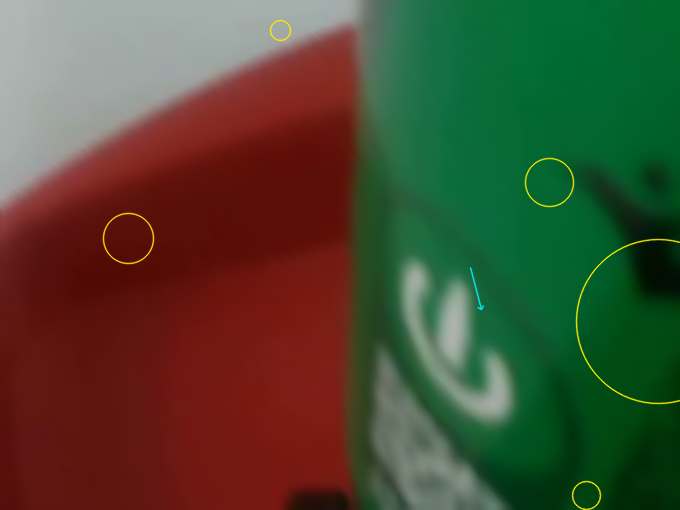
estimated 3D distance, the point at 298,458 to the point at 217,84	2.9 in
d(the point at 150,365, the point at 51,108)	2.9 in
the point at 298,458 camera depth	7.5 in
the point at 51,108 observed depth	9.6 in
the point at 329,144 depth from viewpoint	8.1 in
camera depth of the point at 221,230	8.2 in
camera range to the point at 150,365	7.9 in
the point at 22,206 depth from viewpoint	7.9 in
